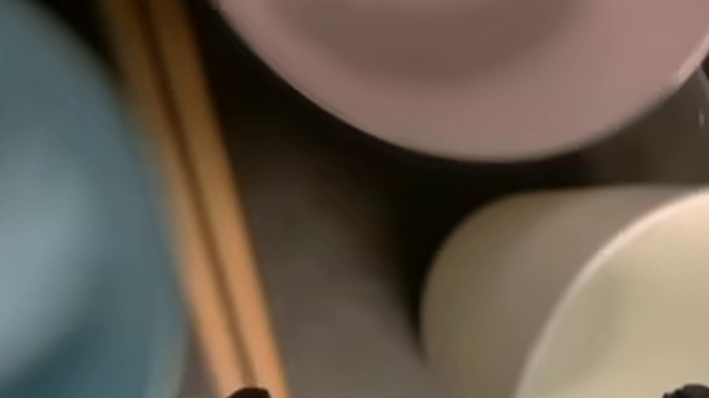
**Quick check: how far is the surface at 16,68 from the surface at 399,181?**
8.6 centimetres

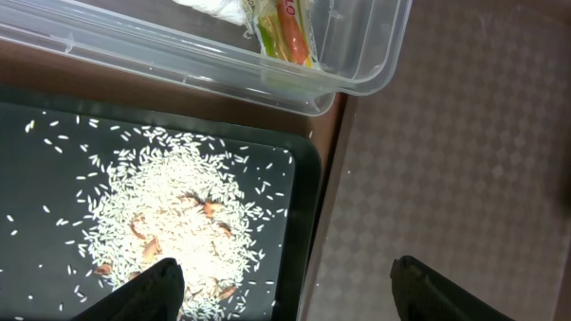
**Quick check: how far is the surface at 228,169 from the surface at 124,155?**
7.8 centimetres

